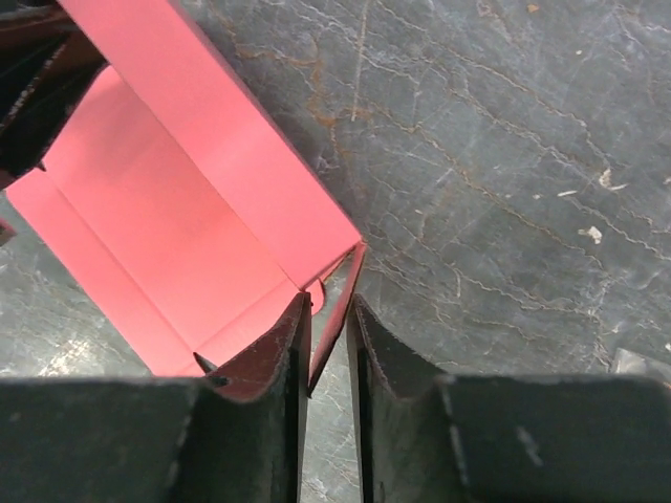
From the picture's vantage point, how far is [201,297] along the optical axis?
8.11 inches

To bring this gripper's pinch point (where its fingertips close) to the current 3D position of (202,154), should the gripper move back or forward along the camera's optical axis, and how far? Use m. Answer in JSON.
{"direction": "back", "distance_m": 0.037}

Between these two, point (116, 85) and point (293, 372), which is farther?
point (116, 85)

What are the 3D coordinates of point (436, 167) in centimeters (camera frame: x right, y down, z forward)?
(4.7, -3.9, 18.8)

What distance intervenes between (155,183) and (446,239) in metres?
0.143

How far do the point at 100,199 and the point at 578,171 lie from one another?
0.229 metres

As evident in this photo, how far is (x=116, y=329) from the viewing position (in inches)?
8.43

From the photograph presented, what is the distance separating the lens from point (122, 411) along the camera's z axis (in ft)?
0.106

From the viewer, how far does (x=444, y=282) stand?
19.5 centimetres

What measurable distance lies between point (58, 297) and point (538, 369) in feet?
0.813

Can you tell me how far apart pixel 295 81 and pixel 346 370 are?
0.141 metres

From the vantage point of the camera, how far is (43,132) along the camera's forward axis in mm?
143

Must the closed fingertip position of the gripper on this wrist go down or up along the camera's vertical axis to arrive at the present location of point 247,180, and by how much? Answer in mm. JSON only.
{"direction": "up", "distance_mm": 38}

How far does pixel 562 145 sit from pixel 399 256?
0.088m

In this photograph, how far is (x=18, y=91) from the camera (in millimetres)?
125

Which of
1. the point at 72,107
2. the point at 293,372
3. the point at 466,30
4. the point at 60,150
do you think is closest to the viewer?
the point at 293,372

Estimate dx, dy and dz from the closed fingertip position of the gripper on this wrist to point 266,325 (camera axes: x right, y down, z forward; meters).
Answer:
(-0.031, 0.018, 0.055)

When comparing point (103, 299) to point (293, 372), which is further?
point (103, 299)

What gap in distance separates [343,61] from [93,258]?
0.518ft

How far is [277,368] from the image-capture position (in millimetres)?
82

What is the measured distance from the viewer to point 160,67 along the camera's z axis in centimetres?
11.2

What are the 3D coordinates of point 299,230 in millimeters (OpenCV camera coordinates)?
(-10, -6, 114)

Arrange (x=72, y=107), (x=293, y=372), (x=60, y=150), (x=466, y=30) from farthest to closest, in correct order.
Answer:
(x=60, y=150) > (x=466, y=30) > (x=72, y=107) > (x=293, y=372)

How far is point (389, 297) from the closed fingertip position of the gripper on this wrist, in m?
0.057

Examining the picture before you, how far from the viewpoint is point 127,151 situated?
20.0cm

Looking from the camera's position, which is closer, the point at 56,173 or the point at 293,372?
the point at 293,372

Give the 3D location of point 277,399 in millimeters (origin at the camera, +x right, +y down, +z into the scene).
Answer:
(-8, 22, 60)
